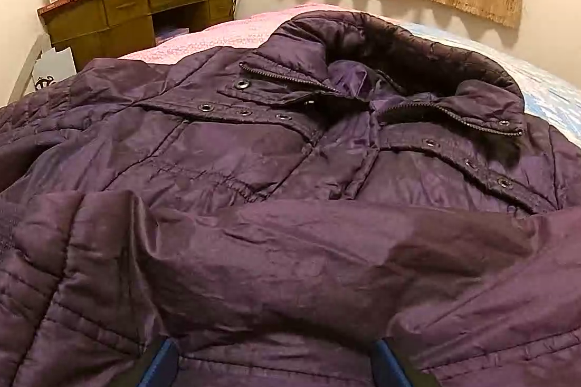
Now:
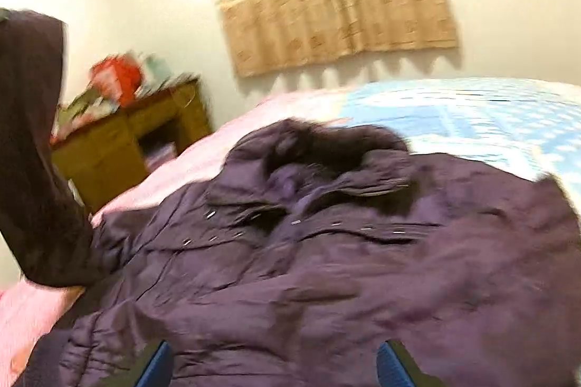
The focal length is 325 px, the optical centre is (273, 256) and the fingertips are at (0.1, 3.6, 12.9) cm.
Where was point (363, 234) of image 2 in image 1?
[466, 171]
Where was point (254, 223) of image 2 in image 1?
[305, 111]
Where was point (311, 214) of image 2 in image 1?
[390, 123]
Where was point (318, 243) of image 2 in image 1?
[409, 163]
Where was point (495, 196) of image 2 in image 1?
out of view
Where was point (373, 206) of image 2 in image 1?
[471, 141]
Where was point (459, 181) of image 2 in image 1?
[565, 157]
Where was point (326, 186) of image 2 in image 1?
[407, 99]
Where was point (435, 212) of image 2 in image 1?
[540, 180]
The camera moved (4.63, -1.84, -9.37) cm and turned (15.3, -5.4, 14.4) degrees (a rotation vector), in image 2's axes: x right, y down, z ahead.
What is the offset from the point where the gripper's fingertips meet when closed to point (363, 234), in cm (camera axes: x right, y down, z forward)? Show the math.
Same point in image 1: (466, 171)
Lens distortion: too large to triangulate
Depth by eye ≈ 25.0 cm
Right of the camera ≈ 7.1 cm
Down from the camera ≈ -1.7 cm
Offset = (right, down, depth) − fingertips = (7.1, -1.7, 25.0) − (0.1, 3.6, 12.9) = (7.0, -5.3, 12.1) cm
Between the fingers? no
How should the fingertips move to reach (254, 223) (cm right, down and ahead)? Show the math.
Same point in image 1: (305, 111)
Lens distortion: small
With the camera's turn undone = (305, 111) rotated by (-15.3, 5.4, -14.4) degrees = (308, 198)
Shift in x = 308 − 254 = 54 px
Pixels from centre = 308 − 273 = 35 px
Depth = (focal length × move right − pixels from centre × move ahead) ÷ shift = (325 × 4.63 − 35 × (-9.37)) ÷ 54 = (1504.75 − (-327.95)) ÷ 54 = 1832.7 ÷ 54 = 33.9 cm
Right of the camera = (x − centre x) × depth ÷ focal length = (254 − 273) × 33.9 ÷ 325 = -2.0 cm
Down from the camera = (y − centre y) × depth ÷ focal length = (223 − 256) × 33.9 ÷ 325 = -3.4 cm
Offset = (right, down, depth) − fingertips = (-2.0, -3.4, 33.9) − (0.1, 3.6, 12.9) = (-2.1, -7.0, 21.0) cm
Between the fingers? no
